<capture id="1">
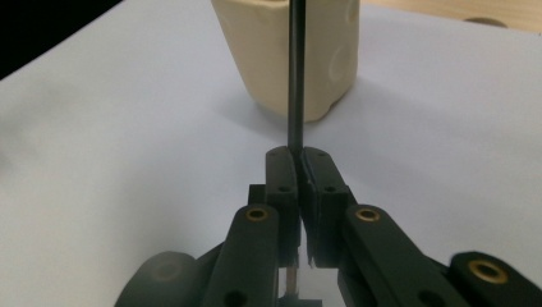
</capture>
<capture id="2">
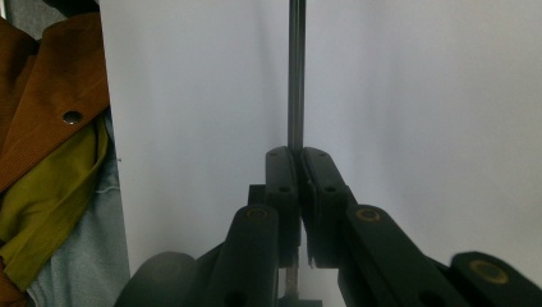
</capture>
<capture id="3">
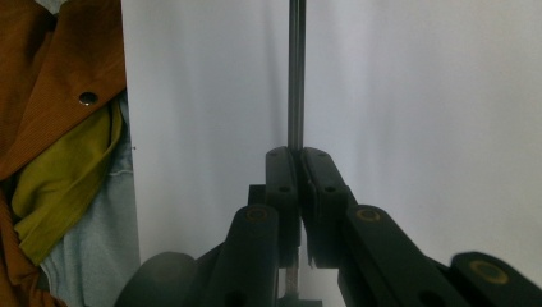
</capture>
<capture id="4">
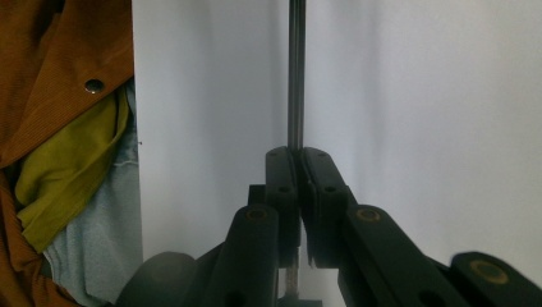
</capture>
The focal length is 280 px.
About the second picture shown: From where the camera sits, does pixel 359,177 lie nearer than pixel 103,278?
Yep.
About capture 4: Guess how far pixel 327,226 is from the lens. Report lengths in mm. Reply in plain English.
Close to 75 mm.
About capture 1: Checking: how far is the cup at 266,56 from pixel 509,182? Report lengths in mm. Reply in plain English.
They're about 176 mm apart.
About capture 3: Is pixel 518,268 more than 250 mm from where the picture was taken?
Nope.
